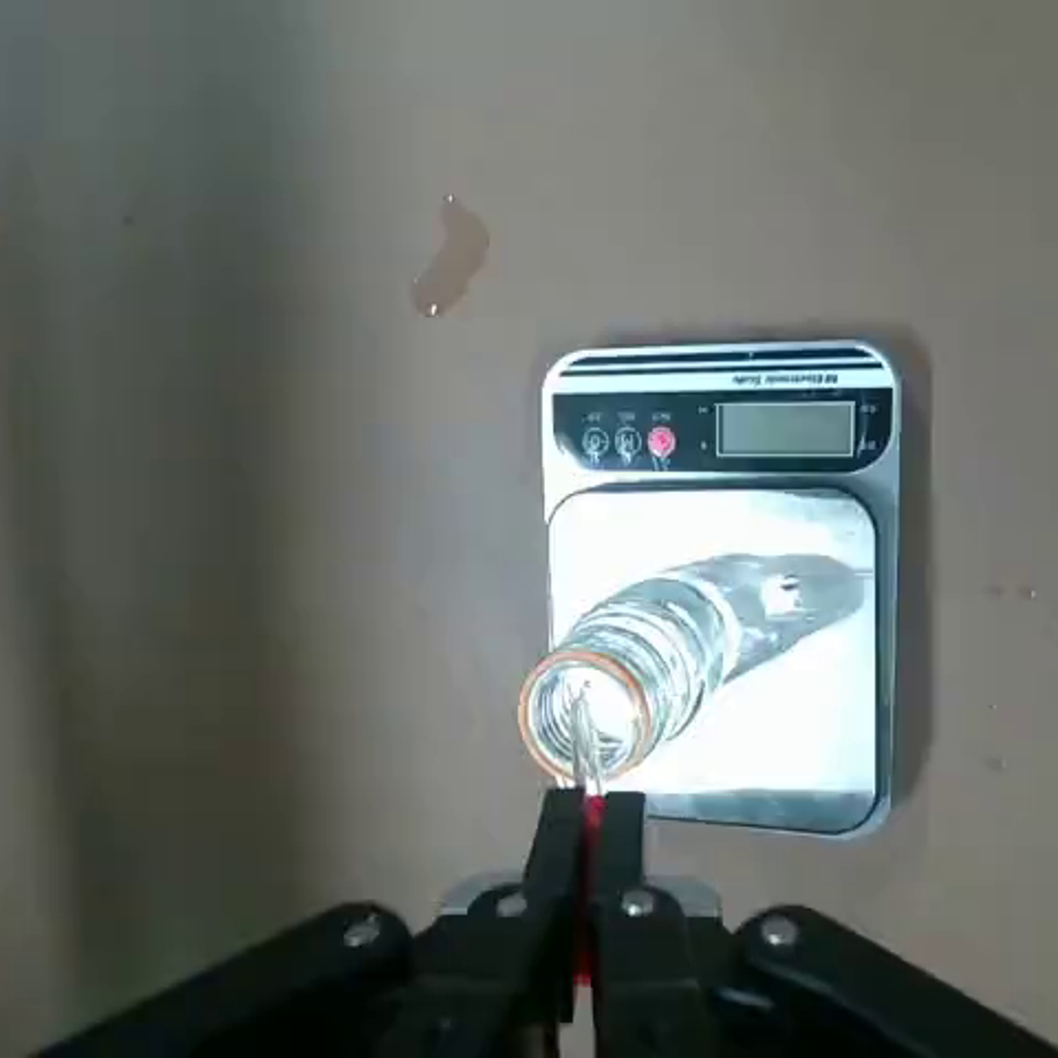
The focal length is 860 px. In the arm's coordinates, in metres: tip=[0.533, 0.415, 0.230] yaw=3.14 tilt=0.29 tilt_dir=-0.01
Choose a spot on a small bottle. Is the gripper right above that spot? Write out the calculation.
Small bottle: pixel (631, 673)
Going straight down, the gripper lands at: (765, 615)
Error right in the image ≈ -0.026 m
Error up in the image ≈ 0.001 m
Image right, in the arm's axes = (cos(yaw), sin(yaw)) = (cos(3.14), sin(3.14)) = (-1.000, 0.002)
Image up, in the arm's axes = (-sin(yaw), cos(yaw)) = (-0.002, -1.000)
Move = error right × image right + error up × image up = -0.026 × (-1.000, 0.002) + 0.001 × (-0.002, -1.000) = (0.026, -0.001) m
Target = tip + move = (0.533, 0.415) + (0.026, -0.001) = (0.559, 0.414) m
Length of the move = √(0.026² + (-0.001)²) = 0.026 m
Lined up (within 0.02 m)? 0.026 ≥ 0.02, so no
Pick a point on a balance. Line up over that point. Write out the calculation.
Balance: pixel (684, 452)
Going straight down, the gripper lands at: (765, 615)
Error right in the image ≈ -0.036 m
Error up in the image ≈ 0.065 m
Image right, in the arm's axes = (cos(yaw), sin(yaw)) = (cos(3.14), sin(3.14)) = (-1.000, 0.002)
Image up, in the arm's axes = (-sin(yaw), cos(yaw)) = (-0.002, -1.000)
Move = error right × image right + error up × image up = -0.036 × (-1.000, 0.002) + 0.065 × (-0.002, -1.000) = (0.036, -0.065) m
Target = tip + move = (0.533, 0.415) + (0.036, -0.065) = (0.569, 0.350) m
Length of the move = √(0.036² + (-0.065)²) = 0.074 m
Lined up before the move (within 0.02 m)? 0.074 ≥ 0.02, so no
